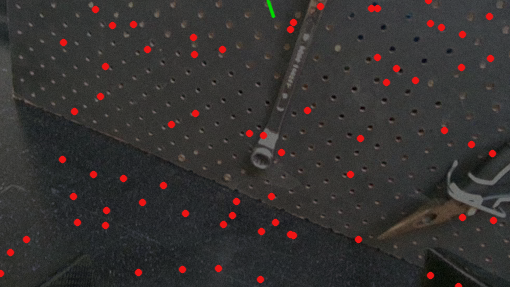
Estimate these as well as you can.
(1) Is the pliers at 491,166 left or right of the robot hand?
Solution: Right
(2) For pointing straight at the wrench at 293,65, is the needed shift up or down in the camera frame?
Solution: Up
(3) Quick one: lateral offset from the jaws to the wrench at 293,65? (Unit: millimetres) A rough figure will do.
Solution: 21 mm to the right
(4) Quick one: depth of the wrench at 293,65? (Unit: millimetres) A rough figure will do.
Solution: 266 mm
